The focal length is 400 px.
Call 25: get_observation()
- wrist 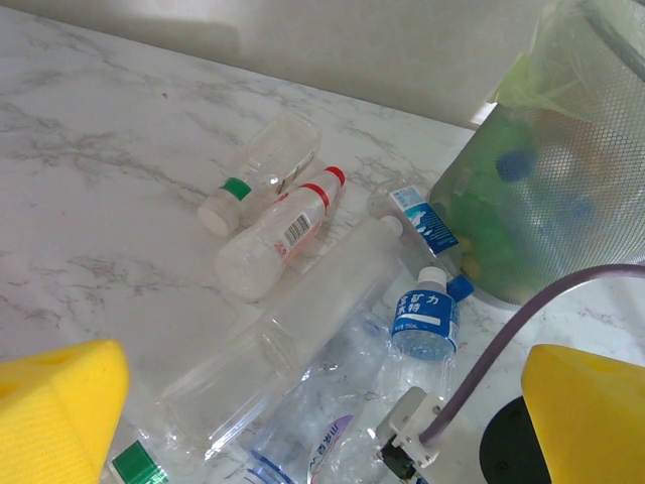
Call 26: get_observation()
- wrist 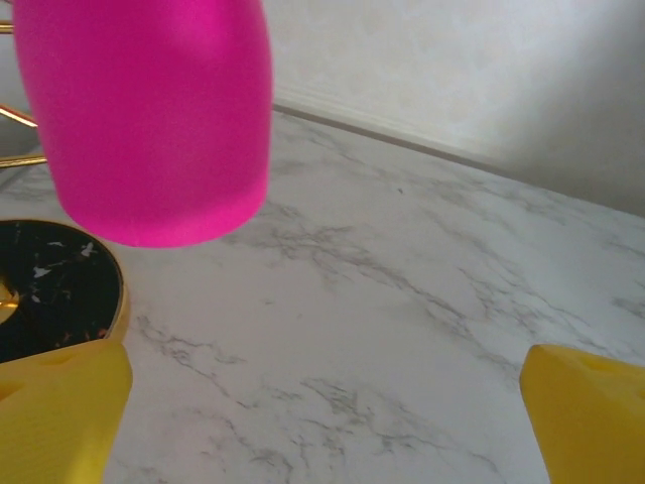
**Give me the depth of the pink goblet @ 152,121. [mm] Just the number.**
111

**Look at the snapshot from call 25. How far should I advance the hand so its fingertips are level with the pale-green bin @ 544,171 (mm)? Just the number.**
282

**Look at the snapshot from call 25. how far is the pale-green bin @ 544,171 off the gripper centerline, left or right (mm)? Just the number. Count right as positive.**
201

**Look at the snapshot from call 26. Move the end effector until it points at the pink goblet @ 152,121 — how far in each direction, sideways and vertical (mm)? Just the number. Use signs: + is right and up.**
(-49, 47)

